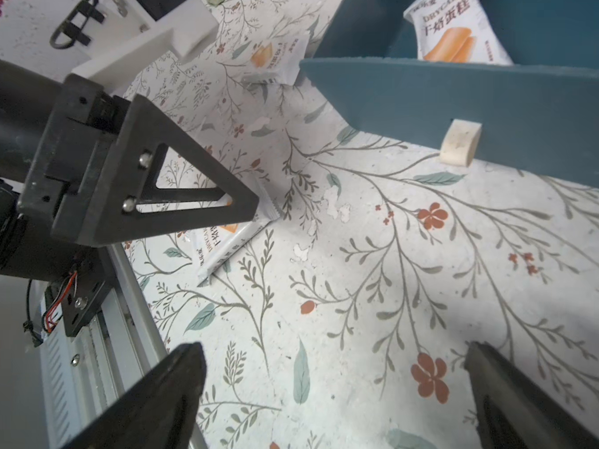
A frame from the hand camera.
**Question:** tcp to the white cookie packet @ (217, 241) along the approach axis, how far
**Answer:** About 13.3 cm.

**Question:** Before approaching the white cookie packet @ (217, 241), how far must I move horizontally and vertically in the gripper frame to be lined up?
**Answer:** 9.4 cm left; 5.0 cm down.

